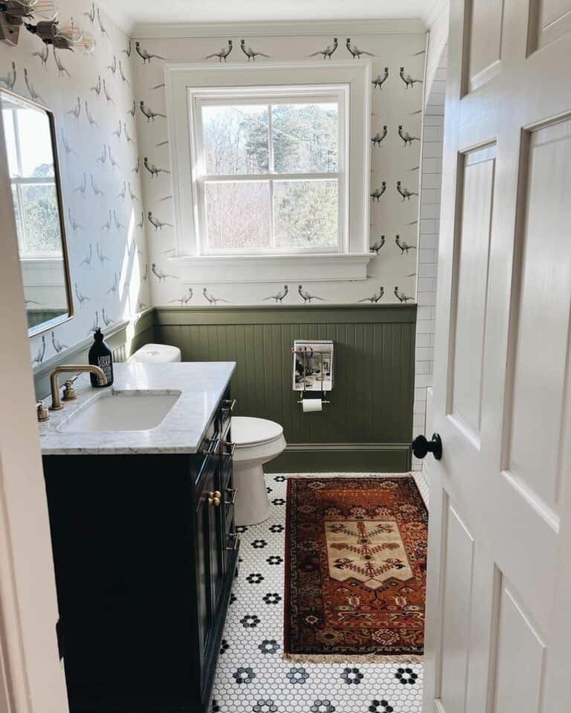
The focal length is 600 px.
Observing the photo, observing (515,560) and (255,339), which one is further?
(255,339)

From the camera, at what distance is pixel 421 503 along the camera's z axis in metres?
3.15

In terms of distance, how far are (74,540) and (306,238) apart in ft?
7.25

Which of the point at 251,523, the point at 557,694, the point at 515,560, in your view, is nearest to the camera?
the point at 557,694

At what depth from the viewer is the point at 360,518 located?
9.87 feet

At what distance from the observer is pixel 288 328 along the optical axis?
3.45m

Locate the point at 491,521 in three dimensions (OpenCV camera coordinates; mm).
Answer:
(387, 310, 1134)

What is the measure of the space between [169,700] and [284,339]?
2074mm

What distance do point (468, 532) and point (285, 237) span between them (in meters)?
2.36

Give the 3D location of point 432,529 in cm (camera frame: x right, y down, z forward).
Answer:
(38, 45, 155)

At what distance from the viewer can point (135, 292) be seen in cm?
315

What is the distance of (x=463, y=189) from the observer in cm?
128

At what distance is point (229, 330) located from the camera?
346 centimetres

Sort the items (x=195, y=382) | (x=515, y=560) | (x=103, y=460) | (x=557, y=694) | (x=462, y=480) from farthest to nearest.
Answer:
(x=195, y=382), (x=103, y=460), (x=462, y=480), (x=515, y=560), (x=557, y=694)

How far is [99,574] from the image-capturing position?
1628 millimetres

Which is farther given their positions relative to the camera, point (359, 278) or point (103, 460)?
point (359, 278)

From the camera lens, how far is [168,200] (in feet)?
10.9

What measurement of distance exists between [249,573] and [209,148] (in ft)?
7.19

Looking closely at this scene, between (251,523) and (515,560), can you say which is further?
(251,523)

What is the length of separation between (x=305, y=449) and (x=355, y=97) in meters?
1.96

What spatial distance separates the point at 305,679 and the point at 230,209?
7.69 feet

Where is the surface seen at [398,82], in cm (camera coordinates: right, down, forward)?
(59, -142, 314)

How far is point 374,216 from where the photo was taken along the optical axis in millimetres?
3289
